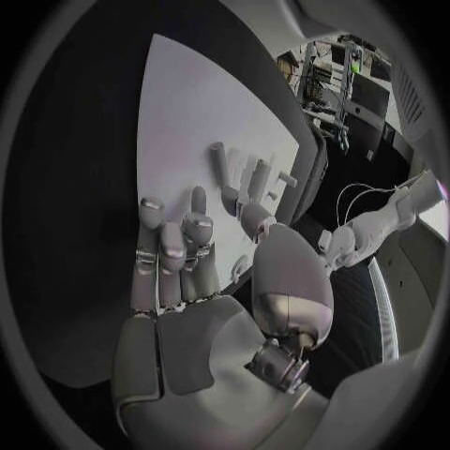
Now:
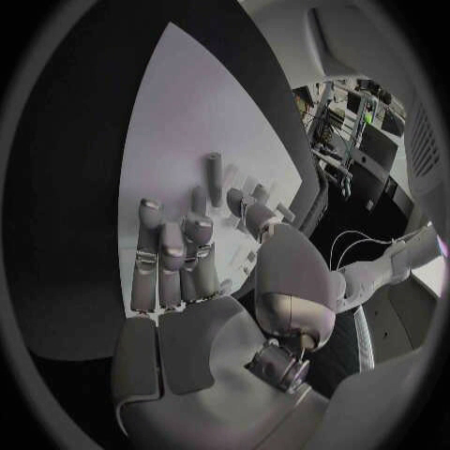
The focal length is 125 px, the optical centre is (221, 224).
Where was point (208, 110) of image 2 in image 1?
[205, 105]
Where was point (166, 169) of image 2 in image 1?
[177, 170]
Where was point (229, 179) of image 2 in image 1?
[232, 162]
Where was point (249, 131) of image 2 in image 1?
[245, 114]
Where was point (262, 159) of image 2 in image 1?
[260, 136]
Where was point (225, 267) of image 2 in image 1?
[238, 245]
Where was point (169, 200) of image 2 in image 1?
[183, 197]
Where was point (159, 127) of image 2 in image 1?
[165, 134]
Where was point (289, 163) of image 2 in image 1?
[284, 132]
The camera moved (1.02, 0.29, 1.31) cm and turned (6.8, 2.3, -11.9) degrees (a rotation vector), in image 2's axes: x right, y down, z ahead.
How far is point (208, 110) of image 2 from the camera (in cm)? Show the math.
Same point in image 1: (205, 105)
Lens distortion: too large to triangulate
Depth by eye ≈ 9.5 cm
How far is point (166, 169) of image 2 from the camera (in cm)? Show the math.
Same point in image 1: (177, 170)
Lens distortion: too large to triangulate
Depth by eye ≈ 10.2 cm
